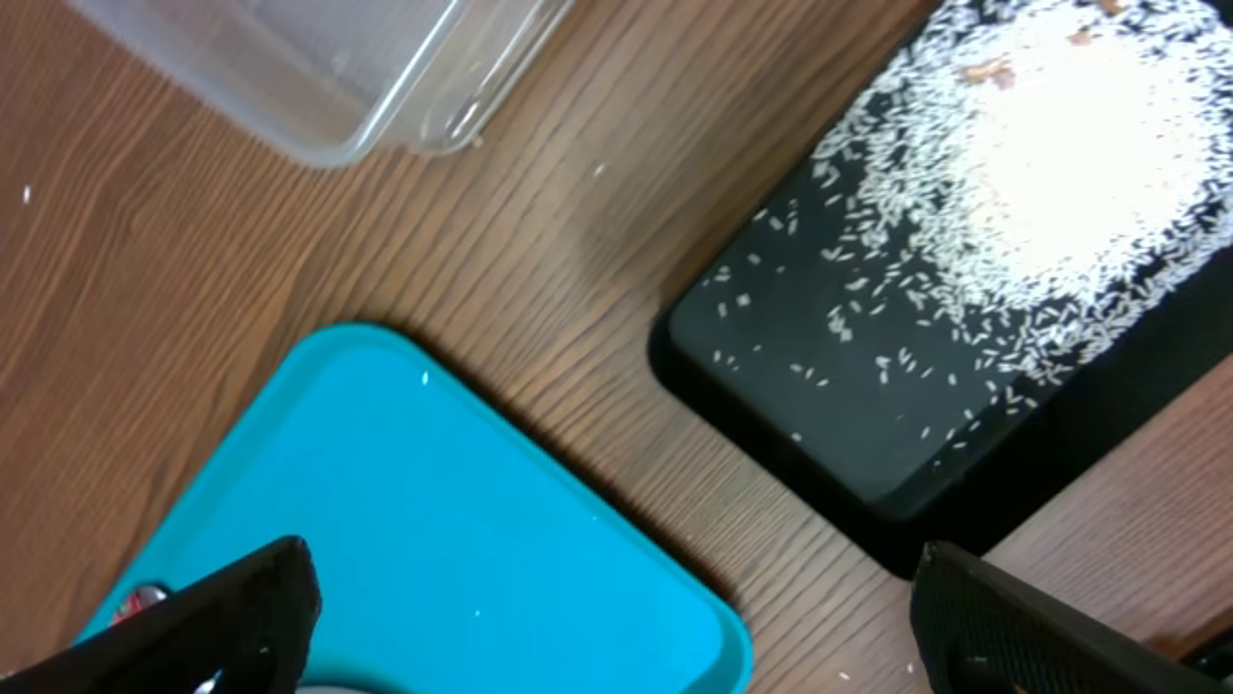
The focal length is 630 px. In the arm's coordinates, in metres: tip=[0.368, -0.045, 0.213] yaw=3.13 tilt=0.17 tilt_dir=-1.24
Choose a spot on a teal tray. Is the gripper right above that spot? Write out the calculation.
Teal tray: at (498, 588)
Spot straight below the gripper: (638, 295)
Gap right in the picture: about -0.077 m
Gap up in the picture: about -0.172 m
Picture right, in the arm's axes = (cos(yaw), sin(yaw)) = (cos(3.13), sin(3.13)) = (-1.000, 0.012)
Picture up, in the arm's axes = (-sin(yaw), cos(yaw)) = (-0.012, -1.000)
Move = gap right * picture right + gap up * picture up = -0.077 * (-1.000, 0.012) + (-0.172) * (-0.012, -1.000) = (0.079, 0.171) m
Goal = tip + move = (0.368, -0.045) + (0.079, 0.171) = (0.447, 0.126) m
Distance to move = sqrt(0.079^2 + 0.171^2) = 0.188 m
Lined up (within 0.02 m)? 0.188 >= 0.02, so no
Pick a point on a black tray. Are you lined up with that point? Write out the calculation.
Black tray: at (956, 498)
Spot straight below the gripper: (638, 295)
Gap right in the picture: about 0.163 m
Gap up in the picture: about -0.099 m
Picture right, in the arm's axes = (cos(yaw), sin(yaw)) = (cos(3.13), sin(3.13)) = (-1.000, 0.012)
Picture up, in the arm's axes = (-sin(yaw), cos(yaw)) = (-0.012, -1.000)
Move = gap right * picture right + gap up * picture up = 0.163 * (-1.000, 0.012) + (-0.099) * (-0.012, -1.000) = (-0.162, 0.101) m
Goal = tip + move = (0.368, -0.045) + (-0.162, 0.101) = (0.206, 0.056) m
Distance to move = sqrt((-0.162)^2 + 0.101^2) = 0.191 m
Lined up (within 0.02 m)? 0.191 >= 0.02, so no
